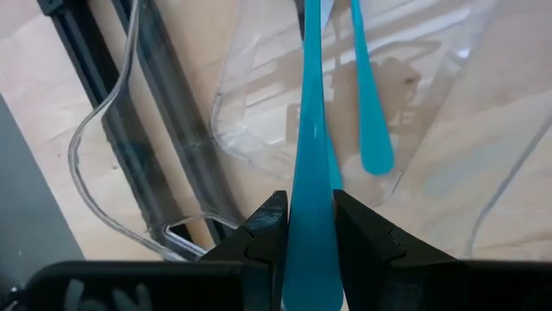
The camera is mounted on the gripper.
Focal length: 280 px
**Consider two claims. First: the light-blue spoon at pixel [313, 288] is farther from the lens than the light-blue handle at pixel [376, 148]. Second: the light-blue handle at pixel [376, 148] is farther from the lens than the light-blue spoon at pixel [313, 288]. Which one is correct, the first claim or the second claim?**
the second claim

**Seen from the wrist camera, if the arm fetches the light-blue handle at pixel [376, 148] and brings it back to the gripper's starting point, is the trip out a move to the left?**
no

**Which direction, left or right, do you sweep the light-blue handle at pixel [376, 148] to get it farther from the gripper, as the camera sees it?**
right

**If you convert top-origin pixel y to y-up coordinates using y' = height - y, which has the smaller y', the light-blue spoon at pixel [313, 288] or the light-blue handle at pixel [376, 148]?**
the light-blue spoon

